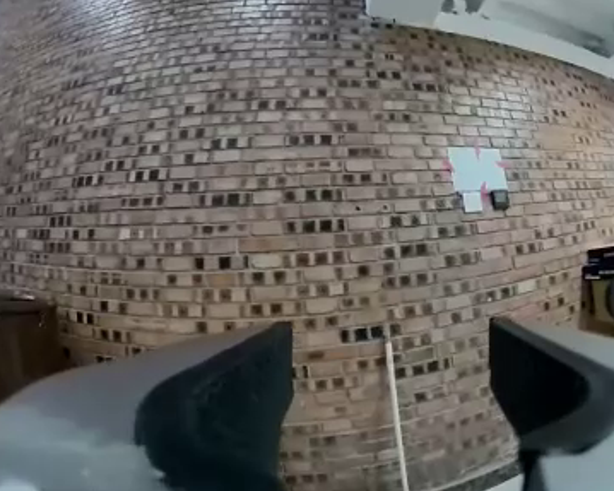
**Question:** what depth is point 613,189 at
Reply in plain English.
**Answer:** Roughly 84.3cm from the viewpoint.

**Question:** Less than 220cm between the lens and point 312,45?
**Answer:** Yes

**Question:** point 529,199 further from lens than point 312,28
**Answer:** No

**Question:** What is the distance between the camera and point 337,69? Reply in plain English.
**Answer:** It's about 105.3cm away.

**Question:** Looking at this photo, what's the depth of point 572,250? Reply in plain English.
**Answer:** The depth is 87.6cm.

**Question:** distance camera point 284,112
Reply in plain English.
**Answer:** Maybe 106.1cm.

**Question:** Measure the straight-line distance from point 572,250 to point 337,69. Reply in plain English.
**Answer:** The distance is about 152.6cm.

